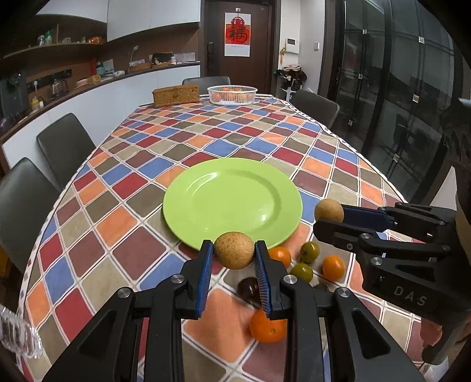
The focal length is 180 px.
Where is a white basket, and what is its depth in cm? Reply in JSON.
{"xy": [232, 95], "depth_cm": 79.6}
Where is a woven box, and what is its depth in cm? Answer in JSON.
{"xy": [176, 94], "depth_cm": 81.2}
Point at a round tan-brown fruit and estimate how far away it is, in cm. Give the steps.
Pixel: (234, 250)
Edges: (213, 250), (253, 250)
Size in pixels = 253 - 213 = 40 px
Physical size ≈ 2.6 cm
Distance from the camera = focal length * physical size / size in pixels = 180 * 2.6 / 40 = 11.7 cm
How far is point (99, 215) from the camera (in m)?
0.271
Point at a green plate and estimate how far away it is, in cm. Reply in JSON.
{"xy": [232, 200], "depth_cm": 30.1}
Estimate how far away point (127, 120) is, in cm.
71.0
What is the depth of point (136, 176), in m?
0.359
